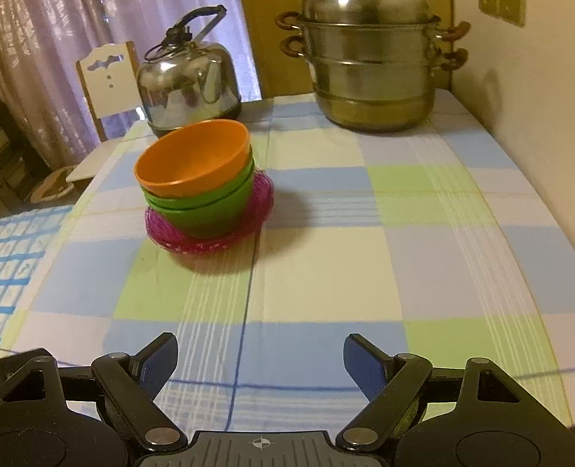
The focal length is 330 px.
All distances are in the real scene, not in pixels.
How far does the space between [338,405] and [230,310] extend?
16.2 cm

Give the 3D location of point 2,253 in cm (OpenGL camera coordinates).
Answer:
(-111.4, -5.6, -96.9)

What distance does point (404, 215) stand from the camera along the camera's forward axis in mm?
444

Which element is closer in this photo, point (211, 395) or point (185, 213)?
point (211, 395)

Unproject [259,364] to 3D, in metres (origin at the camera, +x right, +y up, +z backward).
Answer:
(-0.027, -0.130, -0.316)

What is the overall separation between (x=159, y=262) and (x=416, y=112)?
0.520 metres

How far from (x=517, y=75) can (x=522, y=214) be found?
265mm

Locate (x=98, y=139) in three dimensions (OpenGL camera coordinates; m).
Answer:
(-1.128, 0.595, -1.751)

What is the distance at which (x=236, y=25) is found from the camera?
1378 mm

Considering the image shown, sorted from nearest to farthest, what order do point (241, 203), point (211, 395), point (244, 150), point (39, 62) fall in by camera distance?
point (211, 395) → point (244, 150) → point (241, 203) → point (39, 62)

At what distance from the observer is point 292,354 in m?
0.321

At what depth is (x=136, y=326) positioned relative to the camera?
36.3 cm

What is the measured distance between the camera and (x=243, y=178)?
388 millimetres

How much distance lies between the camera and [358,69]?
530 millimetres

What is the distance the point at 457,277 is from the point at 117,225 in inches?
20.19

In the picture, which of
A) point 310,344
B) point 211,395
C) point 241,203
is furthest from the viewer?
point 241,203

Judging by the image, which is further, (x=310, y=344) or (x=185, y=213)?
(x=185, y=213)

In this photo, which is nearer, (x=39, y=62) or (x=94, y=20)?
(x=94, y=20)

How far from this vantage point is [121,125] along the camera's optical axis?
1716 mm

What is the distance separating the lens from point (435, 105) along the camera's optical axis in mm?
692

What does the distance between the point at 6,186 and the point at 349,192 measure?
2221 millimetres

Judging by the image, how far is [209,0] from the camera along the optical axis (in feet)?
4.279

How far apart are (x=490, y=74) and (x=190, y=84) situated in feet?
2.034
